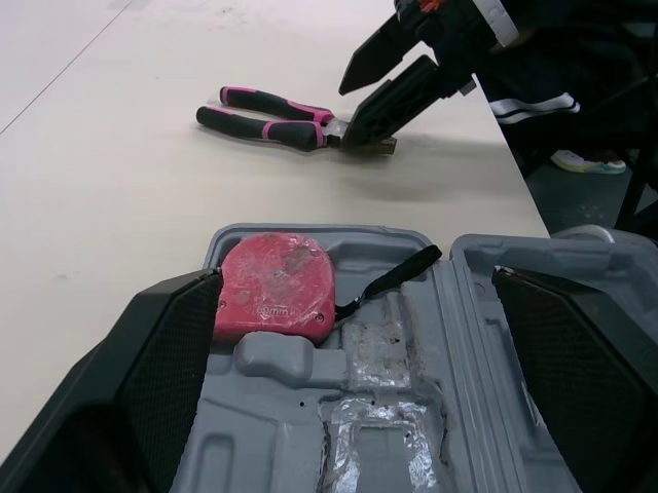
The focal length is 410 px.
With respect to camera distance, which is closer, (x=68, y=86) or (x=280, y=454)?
(x=280, y=454)

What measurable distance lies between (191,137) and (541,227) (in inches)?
10.86

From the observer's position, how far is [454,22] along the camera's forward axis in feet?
0.734

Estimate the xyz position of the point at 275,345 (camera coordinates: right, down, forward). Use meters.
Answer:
(-0.024, 0.044, 0.183)

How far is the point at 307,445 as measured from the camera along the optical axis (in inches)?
6.34

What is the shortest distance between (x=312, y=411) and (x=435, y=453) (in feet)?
0.179

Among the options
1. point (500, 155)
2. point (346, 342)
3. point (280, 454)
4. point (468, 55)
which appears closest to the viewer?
point (280, 454)

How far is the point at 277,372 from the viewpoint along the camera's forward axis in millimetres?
179

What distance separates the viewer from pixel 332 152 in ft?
1.059

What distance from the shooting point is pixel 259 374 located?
0.597 feet

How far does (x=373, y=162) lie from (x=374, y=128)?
0.040 metres

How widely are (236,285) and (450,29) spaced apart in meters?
0.184

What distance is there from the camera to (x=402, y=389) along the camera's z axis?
184 mm

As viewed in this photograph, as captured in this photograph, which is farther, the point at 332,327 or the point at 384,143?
the point at 384,143

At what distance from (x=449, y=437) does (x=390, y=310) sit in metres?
0.068

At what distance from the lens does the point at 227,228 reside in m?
0.227

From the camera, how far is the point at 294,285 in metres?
0.202

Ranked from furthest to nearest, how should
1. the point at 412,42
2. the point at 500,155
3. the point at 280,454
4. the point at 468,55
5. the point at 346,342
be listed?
the point at 500,155 → the point at 412,42 → the point at 468,55 → the point at 346,342 → the point at 280,454

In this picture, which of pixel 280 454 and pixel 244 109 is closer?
pixel 280 454

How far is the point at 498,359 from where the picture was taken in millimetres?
191

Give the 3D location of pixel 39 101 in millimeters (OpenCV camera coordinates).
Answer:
(-256, -130, 357)

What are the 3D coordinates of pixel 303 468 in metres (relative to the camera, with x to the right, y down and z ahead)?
(-0.009, 0.085, 0.154)

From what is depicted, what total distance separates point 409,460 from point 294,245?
0.376ft
